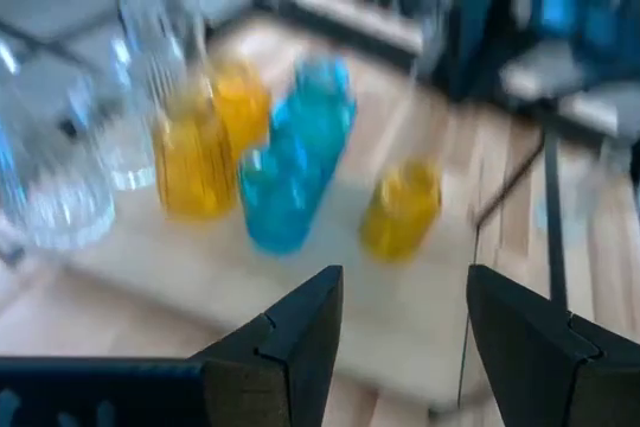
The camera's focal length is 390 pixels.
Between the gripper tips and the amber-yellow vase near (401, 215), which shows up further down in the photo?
In the photo, the gripper tips appear further down.

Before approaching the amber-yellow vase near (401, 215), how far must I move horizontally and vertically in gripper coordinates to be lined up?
Go 1.1 cm to the right and 5.7 cm down.

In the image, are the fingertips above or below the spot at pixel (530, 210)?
In the image, the fingertips are below the spot at pixel (530, 210).

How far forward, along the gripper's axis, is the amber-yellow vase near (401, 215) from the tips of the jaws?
21.6 cm along the approach axis.

